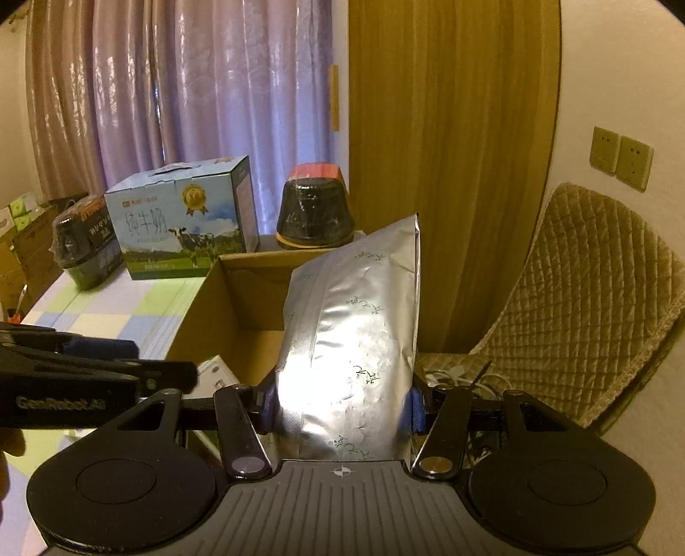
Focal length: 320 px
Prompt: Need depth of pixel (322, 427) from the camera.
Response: 0.103m.

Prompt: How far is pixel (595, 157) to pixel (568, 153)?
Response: 0.096m.

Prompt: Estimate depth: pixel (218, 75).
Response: 1.105m.

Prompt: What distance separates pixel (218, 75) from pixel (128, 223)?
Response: 1.056m.

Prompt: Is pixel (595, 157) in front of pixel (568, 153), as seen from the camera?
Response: Yes.

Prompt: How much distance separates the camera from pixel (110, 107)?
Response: 1.065m.

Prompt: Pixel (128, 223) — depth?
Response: 0.498m.

